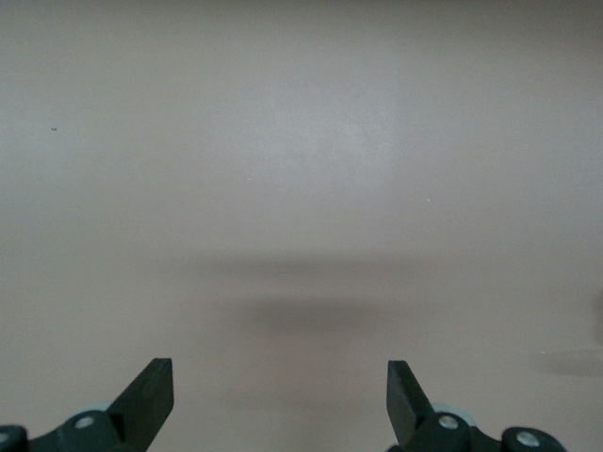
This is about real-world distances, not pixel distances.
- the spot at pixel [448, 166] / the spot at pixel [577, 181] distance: 19.4 centimetres
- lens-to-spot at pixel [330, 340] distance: 58.5 centimetres
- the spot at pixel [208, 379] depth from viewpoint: 60.1 centimetres
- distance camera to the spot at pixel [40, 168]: 56.8 centimetres
